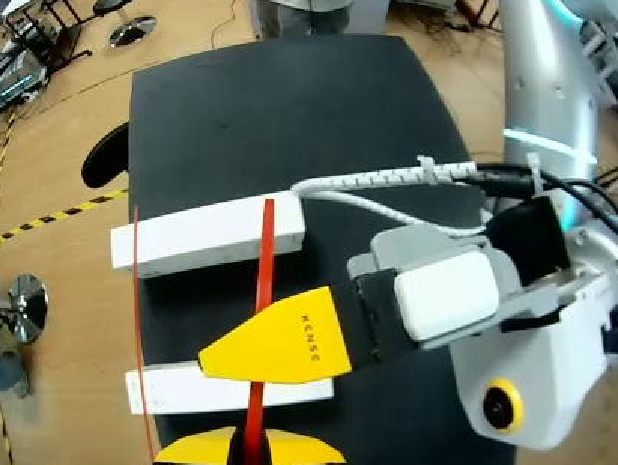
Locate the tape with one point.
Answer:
(262, 261)

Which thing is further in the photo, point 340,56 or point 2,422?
point 2,422

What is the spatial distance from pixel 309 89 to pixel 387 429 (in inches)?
26.17

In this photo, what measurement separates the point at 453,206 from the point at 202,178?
47.4cm

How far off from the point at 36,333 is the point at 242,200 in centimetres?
152.6

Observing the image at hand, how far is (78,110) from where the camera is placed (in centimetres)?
151.7

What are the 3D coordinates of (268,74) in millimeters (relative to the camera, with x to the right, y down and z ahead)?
(-74, -353, 642)

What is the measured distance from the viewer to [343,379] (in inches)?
18.63

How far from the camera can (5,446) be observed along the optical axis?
871 mm

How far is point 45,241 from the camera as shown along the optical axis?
1.262 m

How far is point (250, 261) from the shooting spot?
1.701 feet

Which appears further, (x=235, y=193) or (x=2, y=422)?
(x=2, y=422)

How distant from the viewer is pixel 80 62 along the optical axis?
1669 mm

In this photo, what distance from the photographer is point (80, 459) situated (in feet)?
3.076

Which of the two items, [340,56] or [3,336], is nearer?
[340,56]

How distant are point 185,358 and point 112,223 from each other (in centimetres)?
114.3

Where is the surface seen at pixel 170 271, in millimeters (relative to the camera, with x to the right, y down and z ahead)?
(-224, 59, 482)

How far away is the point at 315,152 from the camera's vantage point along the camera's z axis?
0.585 meters
